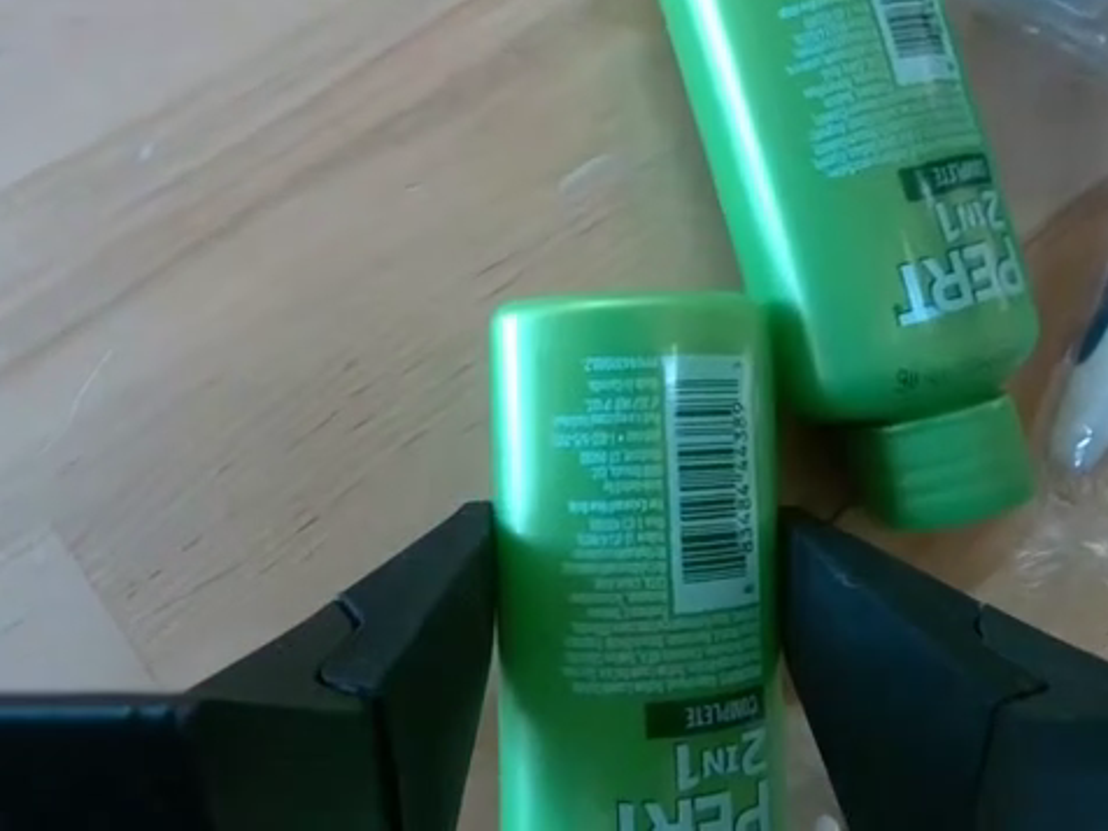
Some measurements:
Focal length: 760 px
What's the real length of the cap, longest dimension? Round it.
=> 2 cm
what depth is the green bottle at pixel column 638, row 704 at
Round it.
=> 9 cm
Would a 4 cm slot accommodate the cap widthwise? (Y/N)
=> Y
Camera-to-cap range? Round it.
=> 10 cm
